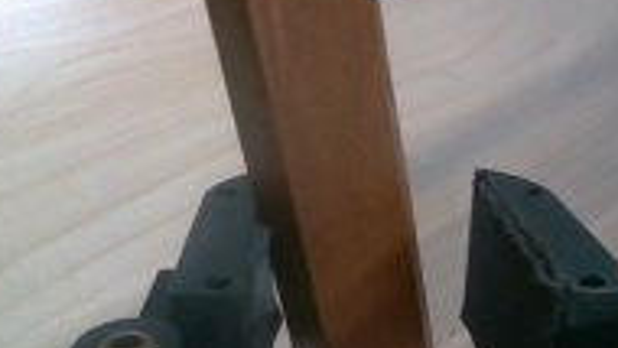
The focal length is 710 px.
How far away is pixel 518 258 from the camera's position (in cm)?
8.2

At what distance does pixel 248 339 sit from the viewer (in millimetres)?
75

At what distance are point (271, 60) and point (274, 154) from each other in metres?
0.011

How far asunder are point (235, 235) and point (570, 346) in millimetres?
39

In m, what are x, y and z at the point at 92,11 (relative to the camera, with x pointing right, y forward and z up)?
(-0.077, 0.252, 0.058)

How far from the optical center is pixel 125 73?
0.783ft

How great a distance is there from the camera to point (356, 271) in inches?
3.45

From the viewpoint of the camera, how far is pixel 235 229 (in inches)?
3.41

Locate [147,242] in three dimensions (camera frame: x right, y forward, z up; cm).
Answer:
(-4.6, 20.2, -2.0)

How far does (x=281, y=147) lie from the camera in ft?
0.260

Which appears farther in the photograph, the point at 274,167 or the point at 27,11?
the point at 27,11

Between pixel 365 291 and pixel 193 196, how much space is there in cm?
13.4

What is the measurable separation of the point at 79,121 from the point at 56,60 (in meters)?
0.028

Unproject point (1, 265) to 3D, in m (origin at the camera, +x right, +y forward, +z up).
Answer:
(-0.081, 0.185, -0.024)

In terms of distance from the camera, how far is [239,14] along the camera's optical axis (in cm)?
7.5

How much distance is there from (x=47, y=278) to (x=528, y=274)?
0.144 meters

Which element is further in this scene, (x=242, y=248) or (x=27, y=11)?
(x=27, y=11)

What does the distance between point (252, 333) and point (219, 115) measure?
0.168m

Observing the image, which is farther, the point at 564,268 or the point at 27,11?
the point at 27,11

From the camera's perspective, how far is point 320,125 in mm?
81

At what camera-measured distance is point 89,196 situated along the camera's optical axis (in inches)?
8.09
